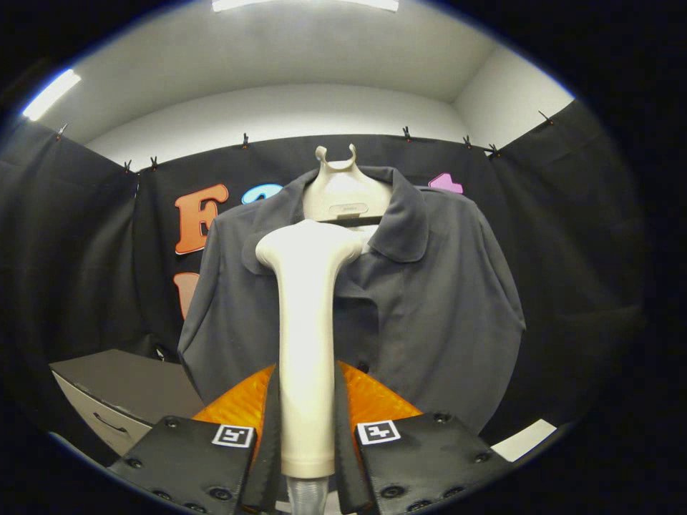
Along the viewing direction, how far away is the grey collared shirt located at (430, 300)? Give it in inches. Roughly 10.7 inches.
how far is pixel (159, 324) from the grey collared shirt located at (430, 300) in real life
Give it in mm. Roughly 1241 millimetres.
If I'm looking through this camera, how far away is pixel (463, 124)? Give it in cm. Roughly 121.8 centimetres.
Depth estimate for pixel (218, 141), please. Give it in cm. Roughly 102.3 centimetres.
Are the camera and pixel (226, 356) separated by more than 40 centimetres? No.
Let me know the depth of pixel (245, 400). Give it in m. Roughly 0.077 metres.
